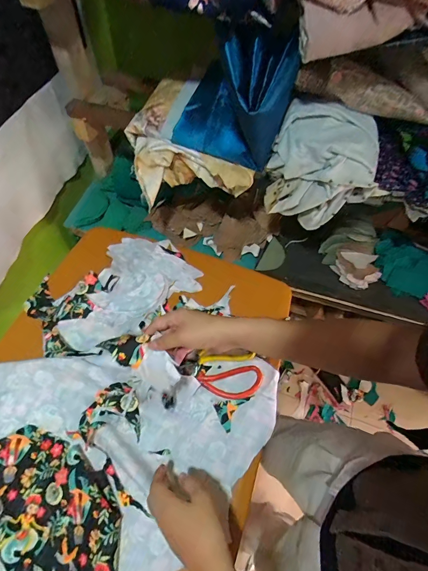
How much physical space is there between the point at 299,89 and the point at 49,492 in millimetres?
743

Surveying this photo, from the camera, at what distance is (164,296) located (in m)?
0.652

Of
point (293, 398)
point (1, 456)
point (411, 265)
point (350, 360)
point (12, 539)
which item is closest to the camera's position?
point (350, 360)

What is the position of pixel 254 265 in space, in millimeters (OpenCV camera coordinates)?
(103, -50, 833)

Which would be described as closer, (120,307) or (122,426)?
(122,426)

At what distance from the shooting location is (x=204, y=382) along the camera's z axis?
0.554 meters

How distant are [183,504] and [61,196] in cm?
81.0

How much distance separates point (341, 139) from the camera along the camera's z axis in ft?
1.772

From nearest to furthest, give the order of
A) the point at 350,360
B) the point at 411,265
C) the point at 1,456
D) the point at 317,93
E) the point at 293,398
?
the point at 350,360 < the point at 1,456 < the point at 317,93 < the point at 411,265 < the point at 293,398

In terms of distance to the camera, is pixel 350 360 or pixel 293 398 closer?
pixel 350 360

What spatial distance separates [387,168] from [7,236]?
771mm

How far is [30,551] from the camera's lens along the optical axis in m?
0.428

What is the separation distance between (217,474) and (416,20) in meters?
0.674

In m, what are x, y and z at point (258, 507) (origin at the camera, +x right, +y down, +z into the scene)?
(0.138, 0.697, 1.019)

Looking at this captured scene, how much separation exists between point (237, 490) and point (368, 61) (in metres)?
0.673

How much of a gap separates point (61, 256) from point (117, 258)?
1.090 feet

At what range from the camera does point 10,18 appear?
0.598 metres

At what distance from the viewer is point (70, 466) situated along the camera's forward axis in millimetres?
463

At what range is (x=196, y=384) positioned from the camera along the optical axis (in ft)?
1.787

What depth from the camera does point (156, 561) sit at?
1.409 ft

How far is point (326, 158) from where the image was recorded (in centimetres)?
54.7

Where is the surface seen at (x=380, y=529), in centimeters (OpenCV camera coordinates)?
(13.8, 20.3, 26.9)
